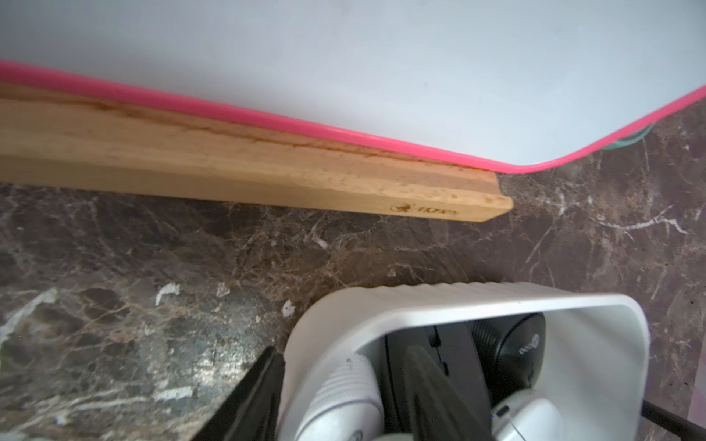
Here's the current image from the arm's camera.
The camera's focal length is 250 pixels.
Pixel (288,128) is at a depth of 0.082m.
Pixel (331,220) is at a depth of 0.148m.
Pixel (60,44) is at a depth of 0.055m.
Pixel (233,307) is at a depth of 0.133m.
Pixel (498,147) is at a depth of 0.103m.
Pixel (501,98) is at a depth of 0.078m.
